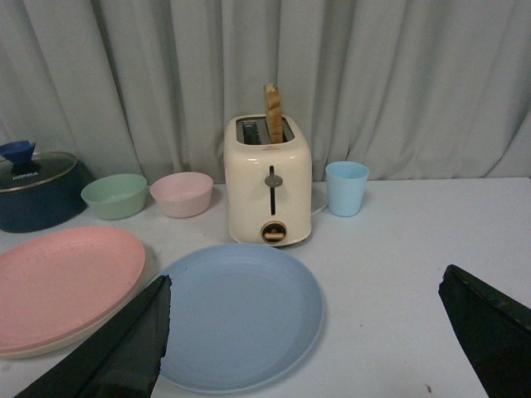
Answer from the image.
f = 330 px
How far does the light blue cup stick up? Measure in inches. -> 3.2
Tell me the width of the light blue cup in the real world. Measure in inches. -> 2.6
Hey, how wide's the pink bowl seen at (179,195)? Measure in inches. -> 4.5
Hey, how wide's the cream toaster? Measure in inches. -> 5.0
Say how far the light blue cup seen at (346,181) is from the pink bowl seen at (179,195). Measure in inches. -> 13.4
